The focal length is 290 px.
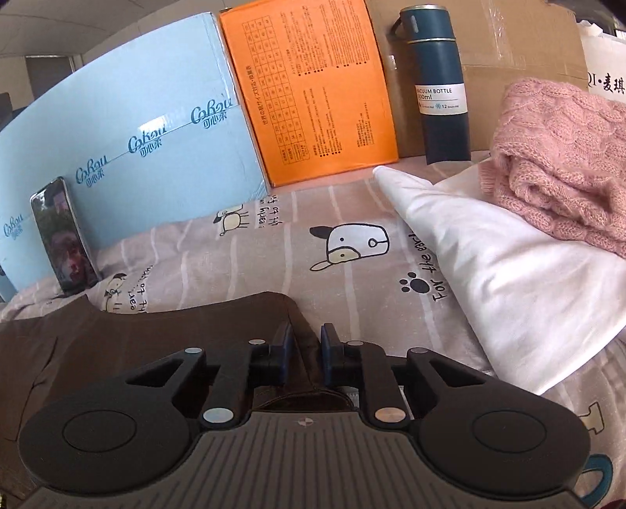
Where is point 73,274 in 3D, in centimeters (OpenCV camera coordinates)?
(-30.8, 1.9, 30.3)

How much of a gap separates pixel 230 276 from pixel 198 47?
0.281 metres

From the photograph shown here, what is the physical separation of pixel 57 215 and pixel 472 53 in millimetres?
621

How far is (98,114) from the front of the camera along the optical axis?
0.263m

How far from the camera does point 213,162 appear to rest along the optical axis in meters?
0.345

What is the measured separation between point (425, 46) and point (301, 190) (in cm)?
24.5

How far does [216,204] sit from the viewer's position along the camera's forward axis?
373mm

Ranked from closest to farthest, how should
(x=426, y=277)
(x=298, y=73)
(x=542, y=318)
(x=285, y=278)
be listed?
(x=542, y=318), (x=426, y=277), (x=285, y=278), (x=298, y=73)

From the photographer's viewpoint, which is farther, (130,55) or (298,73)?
(298,73)

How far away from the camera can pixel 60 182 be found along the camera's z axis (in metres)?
0.268

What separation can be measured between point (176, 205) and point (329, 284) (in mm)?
252

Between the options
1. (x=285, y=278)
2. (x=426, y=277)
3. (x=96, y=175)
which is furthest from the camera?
(x=96, y=175)

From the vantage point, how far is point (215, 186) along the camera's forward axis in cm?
36.1

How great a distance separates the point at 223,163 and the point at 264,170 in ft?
0.276

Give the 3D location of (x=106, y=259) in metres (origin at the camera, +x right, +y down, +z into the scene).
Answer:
(-0.260, -0.001, 0.324)

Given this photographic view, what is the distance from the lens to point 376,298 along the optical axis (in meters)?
0.181

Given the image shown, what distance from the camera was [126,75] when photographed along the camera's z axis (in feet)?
0.835

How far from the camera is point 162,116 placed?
296mm

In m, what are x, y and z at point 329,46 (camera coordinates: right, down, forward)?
(0.036, -0.289, 0.317)

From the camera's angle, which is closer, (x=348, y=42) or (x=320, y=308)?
(x=320, y=308)

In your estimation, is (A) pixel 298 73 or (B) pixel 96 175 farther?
(A) pixel 298 73

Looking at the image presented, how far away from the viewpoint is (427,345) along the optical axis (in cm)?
14.5

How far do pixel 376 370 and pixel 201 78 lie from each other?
360 millimetres
